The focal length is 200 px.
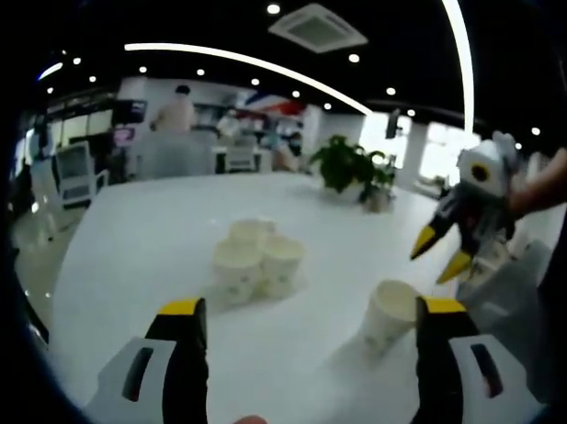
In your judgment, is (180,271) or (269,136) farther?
(269,136)

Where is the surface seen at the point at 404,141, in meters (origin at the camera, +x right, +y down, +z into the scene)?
(3.379, -2.042, 4.536)

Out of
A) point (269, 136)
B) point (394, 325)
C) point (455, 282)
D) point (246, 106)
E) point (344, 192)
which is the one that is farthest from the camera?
point (246, 106)

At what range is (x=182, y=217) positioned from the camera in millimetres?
528

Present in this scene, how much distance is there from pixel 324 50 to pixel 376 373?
323.2 cm

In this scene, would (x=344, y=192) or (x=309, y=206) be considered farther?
(x=344, y=192)

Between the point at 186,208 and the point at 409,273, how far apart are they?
0.67 metres

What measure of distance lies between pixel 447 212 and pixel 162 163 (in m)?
1.15

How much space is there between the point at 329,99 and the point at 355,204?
6.65 m

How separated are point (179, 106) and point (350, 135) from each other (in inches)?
208.95

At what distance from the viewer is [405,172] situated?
182.25 inches

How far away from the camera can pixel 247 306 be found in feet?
0.89

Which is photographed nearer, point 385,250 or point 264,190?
point 385,250

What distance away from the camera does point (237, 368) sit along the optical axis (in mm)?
170

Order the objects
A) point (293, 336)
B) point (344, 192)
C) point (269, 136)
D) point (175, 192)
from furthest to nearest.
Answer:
point (269, 136) → point (344, 192) → point (175, 192) → point (293, 336)

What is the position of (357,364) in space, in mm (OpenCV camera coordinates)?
(89, 197, 181)

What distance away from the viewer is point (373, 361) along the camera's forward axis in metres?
0.18

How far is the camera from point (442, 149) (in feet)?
12.15

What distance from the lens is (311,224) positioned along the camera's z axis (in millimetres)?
600

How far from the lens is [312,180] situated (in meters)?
1.30

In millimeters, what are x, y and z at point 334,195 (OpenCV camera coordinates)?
(258, -83, 981)

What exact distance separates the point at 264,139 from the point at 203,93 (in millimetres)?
2255

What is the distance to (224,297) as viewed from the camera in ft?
0.91
